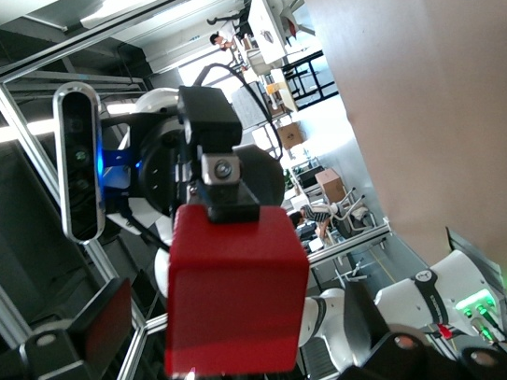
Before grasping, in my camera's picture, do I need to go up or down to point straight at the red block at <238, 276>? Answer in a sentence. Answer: For pointing at the red block at <238, 276>, the required shift in the wrist image is up.
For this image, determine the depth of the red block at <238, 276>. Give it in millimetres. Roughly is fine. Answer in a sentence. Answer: The estimated depth of the red block at <238, 276> from the camera is 147 mm.
